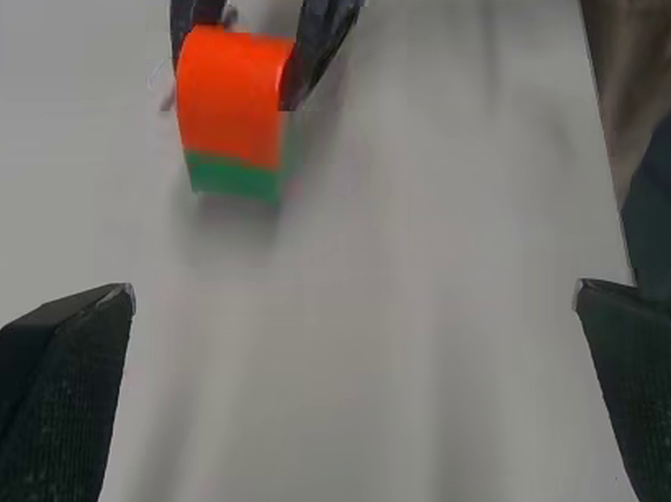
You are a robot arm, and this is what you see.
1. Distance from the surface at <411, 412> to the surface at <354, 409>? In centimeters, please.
1.8 cm
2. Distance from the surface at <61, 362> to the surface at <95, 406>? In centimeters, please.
1.3 cm
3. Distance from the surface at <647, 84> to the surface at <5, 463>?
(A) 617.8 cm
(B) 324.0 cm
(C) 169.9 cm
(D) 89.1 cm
D
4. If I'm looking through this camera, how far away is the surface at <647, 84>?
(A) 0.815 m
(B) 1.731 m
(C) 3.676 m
A
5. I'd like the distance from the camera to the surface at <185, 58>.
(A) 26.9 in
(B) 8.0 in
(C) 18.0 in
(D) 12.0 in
B
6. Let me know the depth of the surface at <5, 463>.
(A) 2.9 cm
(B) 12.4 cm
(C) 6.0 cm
C
